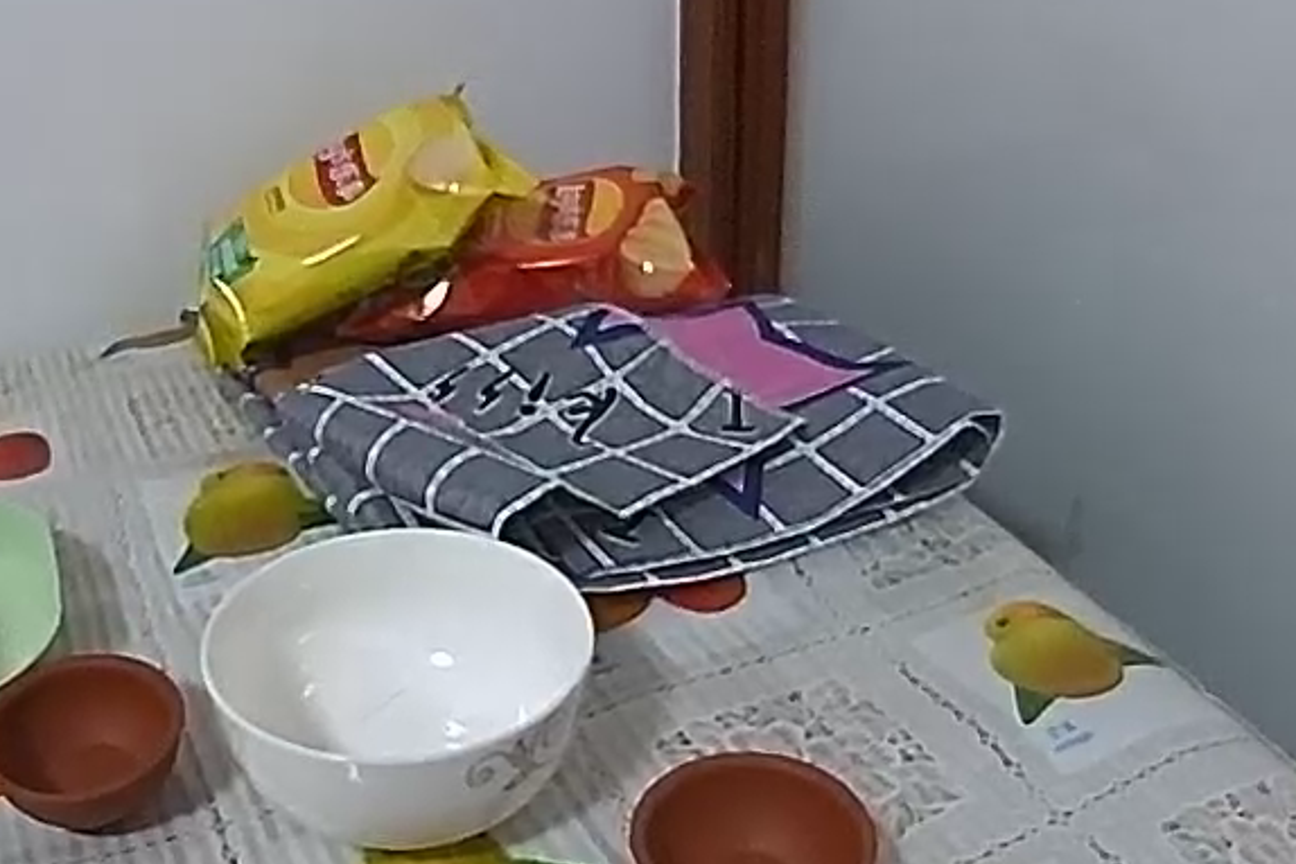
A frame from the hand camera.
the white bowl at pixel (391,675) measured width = 115 millimetres.
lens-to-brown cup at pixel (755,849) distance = 420 millimetres.
